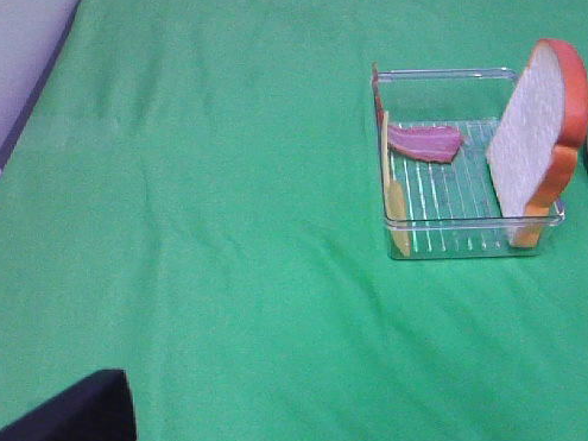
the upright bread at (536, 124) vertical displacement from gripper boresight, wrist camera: up: 8 millimetres
